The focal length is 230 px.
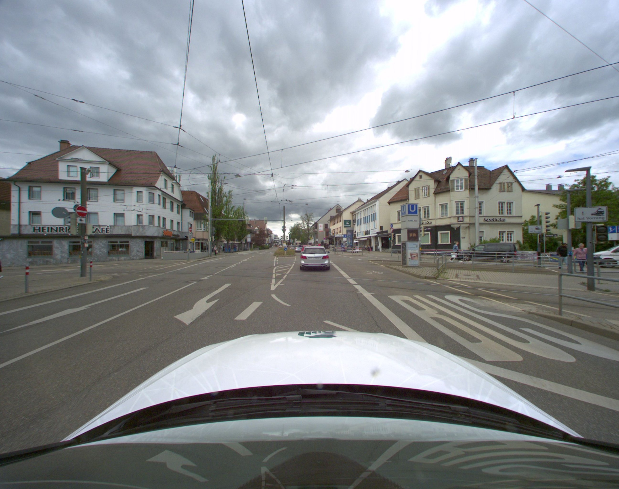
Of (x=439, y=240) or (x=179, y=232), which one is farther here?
(x=179, y=232)

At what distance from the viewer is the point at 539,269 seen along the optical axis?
13.7 metres

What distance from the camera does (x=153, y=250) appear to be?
30974 millimetres

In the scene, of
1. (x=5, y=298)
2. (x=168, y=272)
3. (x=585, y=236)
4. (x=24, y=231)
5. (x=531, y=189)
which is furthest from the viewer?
(x=531, y=189)

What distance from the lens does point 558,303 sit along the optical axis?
241 inches

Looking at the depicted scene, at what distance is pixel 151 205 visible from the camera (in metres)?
30.2

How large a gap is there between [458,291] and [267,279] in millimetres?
7520

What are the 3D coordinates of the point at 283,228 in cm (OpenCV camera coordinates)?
(-504, -242, 3805)

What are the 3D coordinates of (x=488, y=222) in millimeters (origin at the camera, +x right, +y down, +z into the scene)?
(23130, -2669, 30746)

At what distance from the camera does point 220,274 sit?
1313 centimetres

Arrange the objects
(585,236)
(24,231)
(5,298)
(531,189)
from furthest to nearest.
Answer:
(531,189), (585,236), (24,231), (5,298)

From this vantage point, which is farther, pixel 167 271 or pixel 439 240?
pixel 439 240

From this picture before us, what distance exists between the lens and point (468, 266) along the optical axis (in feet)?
51.3

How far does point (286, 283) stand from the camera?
384 inches

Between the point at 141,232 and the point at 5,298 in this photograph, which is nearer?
the point at 5,298

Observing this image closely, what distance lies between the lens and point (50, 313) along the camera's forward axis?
5.92 metres

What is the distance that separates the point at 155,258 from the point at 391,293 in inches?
1329

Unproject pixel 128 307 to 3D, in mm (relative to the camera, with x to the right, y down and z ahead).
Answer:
(-4897, 1685, 6109)

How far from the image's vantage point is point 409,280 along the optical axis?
33.5ft

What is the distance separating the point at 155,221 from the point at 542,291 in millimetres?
36902

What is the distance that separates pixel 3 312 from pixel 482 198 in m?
40.3

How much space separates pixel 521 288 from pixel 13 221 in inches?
1829

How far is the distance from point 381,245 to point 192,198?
4194 cm
